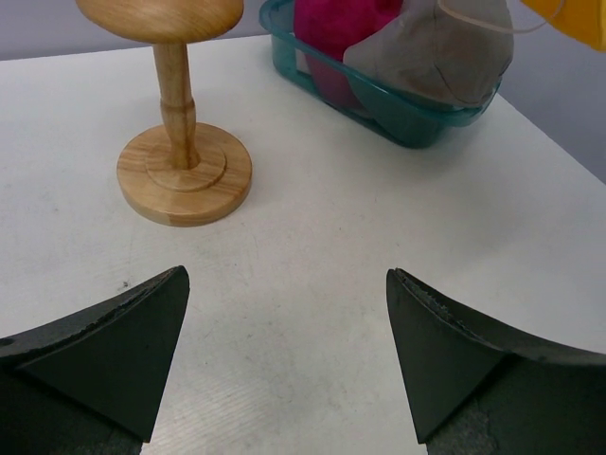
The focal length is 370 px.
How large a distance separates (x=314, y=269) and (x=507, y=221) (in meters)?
0.290

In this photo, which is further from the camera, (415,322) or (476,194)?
(476,194)

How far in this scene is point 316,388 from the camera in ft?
1.111

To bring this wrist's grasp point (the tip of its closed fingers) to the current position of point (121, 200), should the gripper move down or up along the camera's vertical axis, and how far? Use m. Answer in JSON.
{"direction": "up", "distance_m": 0.053}

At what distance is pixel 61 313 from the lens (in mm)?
338

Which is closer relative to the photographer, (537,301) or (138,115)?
(537,301)

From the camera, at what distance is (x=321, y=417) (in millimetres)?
325

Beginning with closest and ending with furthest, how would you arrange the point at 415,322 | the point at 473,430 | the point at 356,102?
the point at 473,430
the point at 415,322
the point at 356,102

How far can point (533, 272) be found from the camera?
0.461 metres

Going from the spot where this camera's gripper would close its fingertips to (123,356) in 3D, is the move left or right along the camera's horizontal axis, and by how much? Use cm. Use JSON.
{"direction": "left", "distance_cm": 4.1}

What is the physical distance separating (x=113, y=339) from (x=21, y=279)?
341 millimetres

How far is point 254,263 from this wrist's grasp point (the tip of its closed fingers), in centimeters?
25.8

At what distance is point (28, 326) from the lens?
0.327 metres

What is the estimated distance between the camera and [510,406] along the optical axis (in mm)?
62

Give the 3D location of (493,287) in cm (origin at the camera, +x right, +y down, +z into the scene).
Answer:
(22.8, 6.6, 43.7)

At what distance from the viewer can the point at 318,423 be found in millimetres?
322

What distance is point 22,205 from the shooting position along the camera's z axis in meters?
0.395

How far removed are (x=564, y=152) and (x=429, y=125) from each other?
29.8 centimetres

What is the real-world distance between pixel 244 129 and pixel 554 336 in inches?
18.13

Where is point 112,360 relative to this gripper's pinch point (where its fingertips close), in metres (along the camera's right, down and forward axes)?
(-0.041, 0.014, -0.060)

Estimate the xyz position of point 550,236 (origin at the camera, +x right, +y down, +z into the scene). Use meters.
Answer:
(0.341, 0.006, 0.503)

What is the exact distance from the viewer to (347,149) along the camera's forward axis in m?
0.535

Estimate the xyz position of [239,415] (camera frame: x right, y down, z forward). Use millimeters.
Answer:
(-53, 156, 315)

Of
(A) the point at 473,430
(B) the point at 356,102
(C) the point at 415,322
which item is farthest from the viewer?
(B) the point at 356,102

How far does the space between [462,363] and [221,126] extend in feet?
1.620

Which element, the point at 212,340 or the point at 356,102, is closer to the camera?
the point at 212,340

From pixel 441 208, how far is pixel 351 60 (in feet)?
0.777
